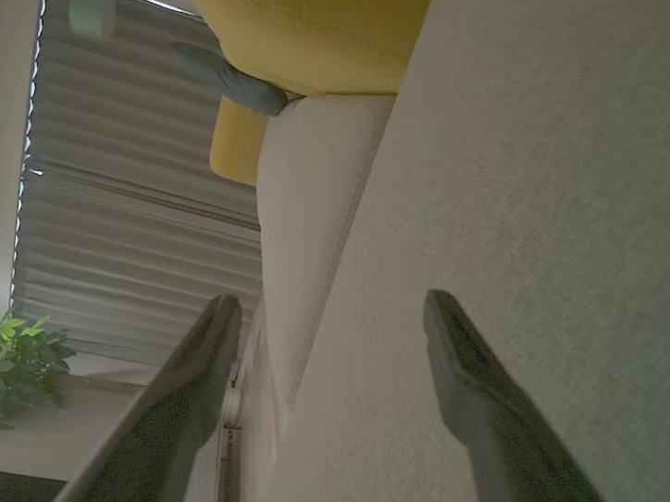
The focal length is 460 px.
(1) What is the distance between the camera and the potted plant at pixel (16, 368)?
Solution: About 3.07m.
(2) Answer this for the image: point (29, 138) closer to the camera than point (378, 165)? Reply YES or NO.
Solution: NO.
(3) What's the distance to point (6, 370) from the camera position?
Solution: About 3.02m.
(4) How far off is point (29, 138) from the potted plant at pixel (16, 368)?
Solution: About 1.76m.
(5) From where this photo was taken, how far away is point (211, 121)?
Solution: About 3.66m.
